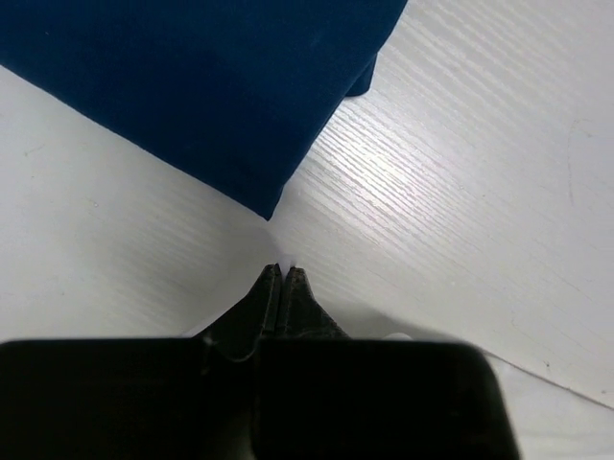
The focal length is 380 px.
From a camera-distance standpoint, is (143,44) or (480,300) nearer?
(143,44)

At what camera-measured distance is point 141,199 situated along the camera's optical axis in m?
0.167

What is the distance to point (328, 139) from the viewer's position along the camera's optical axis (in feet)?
0.546

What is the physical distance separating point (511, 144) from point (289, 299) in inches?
5.20

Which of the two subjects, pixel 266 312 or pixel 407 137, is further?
pixel 407 137

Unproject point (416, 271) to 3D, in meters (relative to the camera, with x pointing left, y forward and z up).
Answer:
(-0.056, 0.179, -0.018)

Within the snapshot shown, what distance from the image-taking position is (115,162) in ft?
0.537

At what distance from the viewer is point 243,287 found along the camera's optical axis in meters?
0.177

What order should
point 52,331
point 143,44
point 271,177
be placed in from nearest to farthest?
point 143,44, point 271,177, point 52,331

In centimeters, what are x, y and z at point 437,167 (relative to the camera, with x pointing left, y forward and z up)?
(-6.3, 17.0, 3.0)

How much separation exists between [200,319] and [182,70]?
10.9 cm

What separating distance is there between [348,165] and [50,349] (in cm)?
14.7

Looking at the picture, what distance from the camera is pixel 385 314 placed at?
183 mm

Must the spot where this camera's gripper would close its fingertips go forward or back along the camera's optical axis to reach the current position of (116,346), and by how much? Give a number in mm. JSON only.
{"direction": "back", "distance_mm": 115}

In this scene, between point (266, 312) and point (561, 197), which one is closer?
point (266, 312)

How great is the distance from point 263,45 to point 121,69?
2.09 inches

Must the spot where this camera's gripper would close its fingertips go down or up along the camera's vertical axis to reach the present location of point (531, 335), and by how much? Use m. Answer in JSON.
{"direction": "down", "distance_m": 0.035}

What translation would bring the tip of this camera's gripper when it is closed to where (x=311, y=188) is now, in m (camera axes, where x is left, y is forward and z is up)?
(-0.011, 0.020, 0.037)

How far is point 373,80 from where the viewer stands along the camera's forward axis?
6.38 inches

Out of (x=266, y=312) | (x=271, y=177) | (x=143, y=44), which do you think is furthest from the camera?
(x=271, y=177)

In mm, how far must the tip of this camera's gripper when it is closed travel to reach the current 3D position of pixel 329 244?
34

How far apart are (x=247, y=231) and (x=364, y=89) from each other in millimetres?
80

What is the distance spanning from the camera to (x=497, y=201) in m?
0.175

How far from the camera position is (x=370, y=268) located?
0.584 feet

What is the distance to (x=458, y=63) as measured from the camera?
16.2 cm

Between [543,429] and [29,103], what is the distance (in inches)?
11.64

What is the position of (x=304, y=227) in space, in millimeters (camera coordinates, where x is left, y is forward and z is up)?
(-2, 173, 3)
